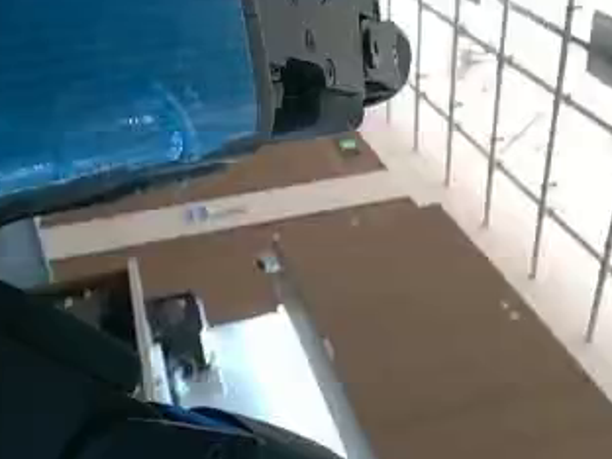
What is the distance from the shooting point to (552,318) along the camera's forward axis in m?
3.268

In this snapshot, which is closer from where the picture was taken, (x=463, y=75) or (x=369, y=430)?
(x=369, y=430)

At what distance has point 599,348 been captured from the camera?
309.6cm

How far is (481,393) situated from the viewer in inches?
108.36

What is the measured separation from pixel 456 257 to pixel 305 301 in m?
0.765

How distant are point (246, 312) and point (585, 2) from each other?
2002mm

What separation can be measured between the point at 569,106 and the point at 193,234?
1.925 m

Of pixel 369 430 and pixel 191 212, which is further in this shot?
pixel 191 212

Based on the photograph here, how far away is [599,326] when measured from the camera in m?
3.218

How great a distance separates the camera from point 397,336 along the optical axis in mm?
3081

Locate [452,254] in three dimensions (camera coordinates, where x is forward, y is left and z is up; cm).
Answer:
(362.7, -67.8, -12.1)

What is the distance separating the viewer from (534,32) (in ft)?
12.708

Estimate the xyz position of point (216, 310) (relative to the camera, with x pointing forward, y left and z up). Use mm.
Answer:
(3434, 402, -369)

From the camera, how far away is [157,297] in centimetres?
353.6

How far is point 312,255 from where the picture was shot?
3678 millimetres

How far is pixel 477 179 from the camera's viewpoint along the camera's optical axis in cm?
433.8

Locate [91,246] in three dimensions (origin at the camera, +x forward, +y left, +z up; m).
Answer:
(3.984, 1.117, -0.091)

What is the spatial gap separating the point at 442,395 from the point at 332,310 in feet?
2.272

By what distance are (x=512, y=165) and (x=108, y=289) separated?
7.087ft

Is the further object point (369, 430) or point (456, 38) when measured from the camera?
point (456, 38)

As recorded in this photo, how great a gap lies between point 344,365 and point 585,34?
1.832 m
